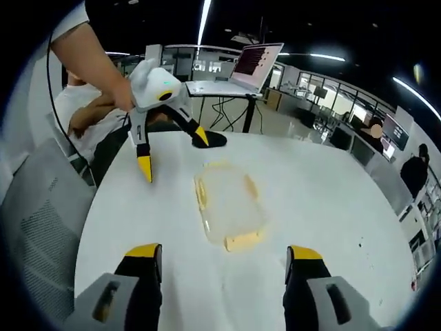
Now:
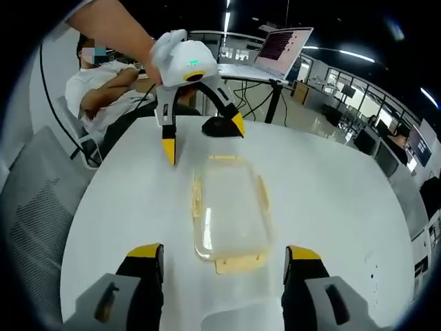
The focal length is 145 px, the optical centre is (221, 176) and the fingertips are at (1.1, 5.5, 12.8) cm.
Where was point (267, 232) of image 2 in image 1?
[261, 214]
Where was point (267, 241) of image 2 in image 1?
[263, 221]
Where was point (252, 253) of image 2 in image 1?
[252, 231]
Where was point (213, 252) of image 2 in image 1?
[221, 234]
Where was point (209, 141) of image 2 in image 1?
[201, 152]
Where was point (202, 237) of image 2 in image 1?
[210, 224]
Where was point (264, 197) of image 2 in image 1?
[254, 190]
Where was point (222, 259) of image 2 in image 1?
[231, 238]
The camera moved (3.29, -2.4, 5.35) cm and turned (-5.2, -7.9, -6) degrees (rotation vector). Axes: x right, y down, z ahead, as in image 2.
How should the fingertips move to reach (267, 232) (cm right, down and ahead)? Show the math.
Match in image 1: (261, 214)
Lens distortion: too large to triangulate
Depth by eye ~ 19.3 cm
Right of the camera ~ 6.7 cm
Down from the camera ~ 8.2 cm
Offset = (right, down, depth) - fingertips = (6.7, 8.2, 19.3) - (1.1, 5.5, 12.8) = (5.6, 2.7, 6.5) cm
Would closing now pinch that exact spot? no
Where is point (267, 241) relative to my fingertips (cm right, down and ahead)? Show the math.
Match in image 1: (263, 221)
Lens distortion: too large to triangulate
Depth by eye ~ 18.3 cm
Right of the camera ~ 6.5 cm
Down from the camera ~ 9.2 cm
Offset = (right, down, depth) - fingertips = (6.5, 9.2, 18.3) - (1.1, 5.5, 12.8) = (5.4, 3.7, 5.5) cm
Would closing now pinch that exact spot? no
